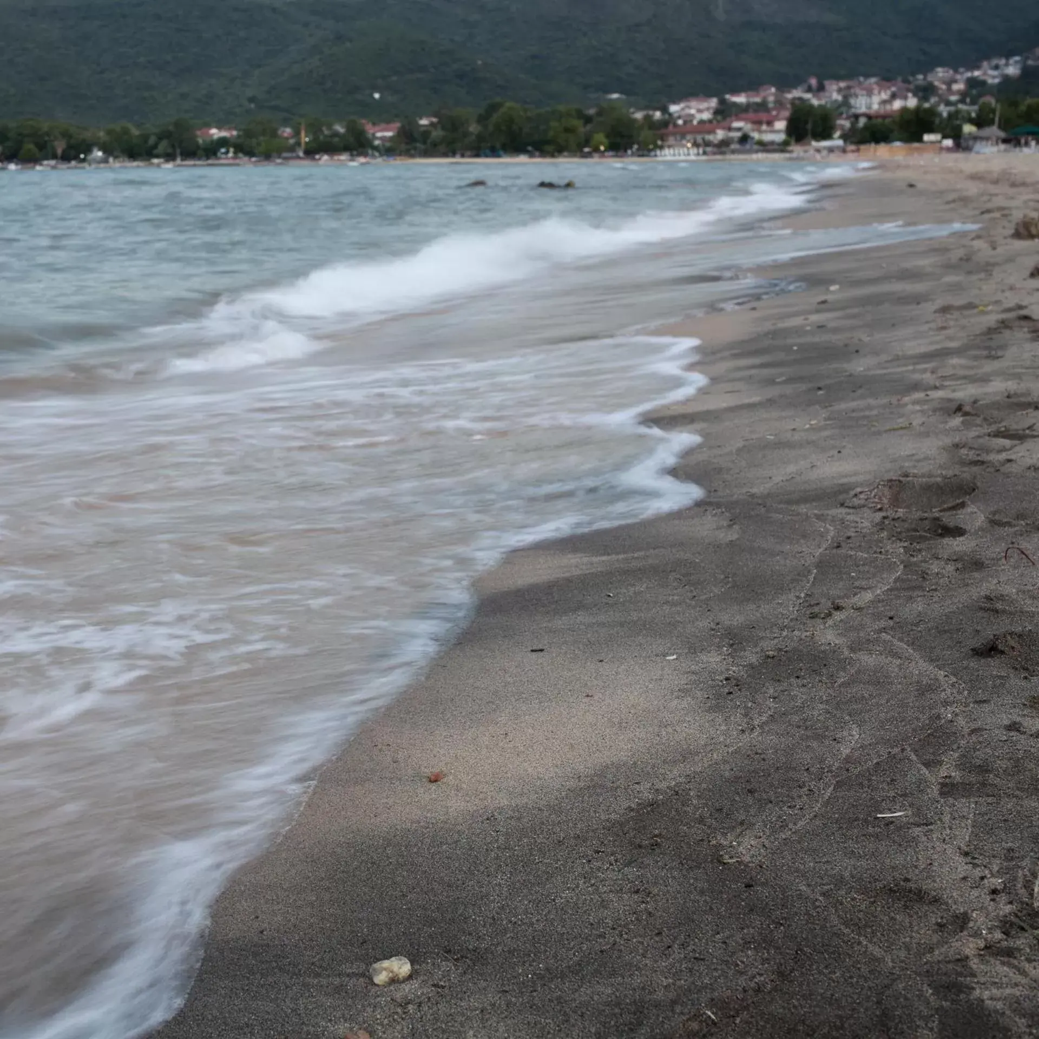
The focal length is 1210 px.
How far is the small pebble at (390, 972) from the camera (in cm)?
204.7
